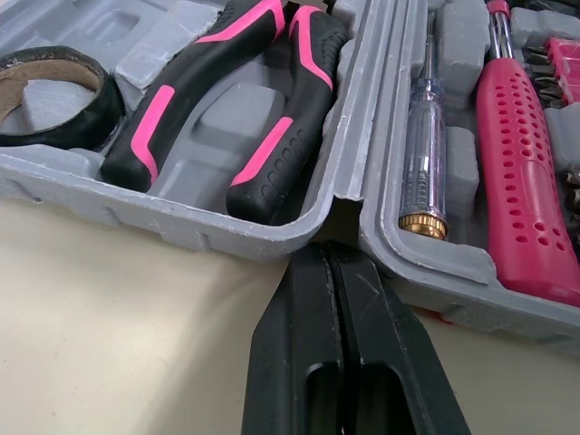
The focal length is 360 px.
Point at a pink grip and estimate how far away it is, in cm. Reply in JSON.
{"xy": [530, 246], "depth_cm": 8.2}
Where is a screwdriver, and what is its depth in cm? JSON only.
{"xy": [421, 217], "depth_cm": 8.7}
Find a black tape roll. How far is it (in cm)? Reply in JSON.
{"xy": [63, 63], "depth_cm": 10.5}
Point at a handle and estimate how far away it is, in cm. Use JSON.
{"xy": [258, 189], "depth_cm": 8.0}
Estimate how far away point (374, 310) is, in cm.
6.4
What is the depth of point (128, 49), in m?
0.120
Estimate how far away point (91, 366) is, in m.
0.082
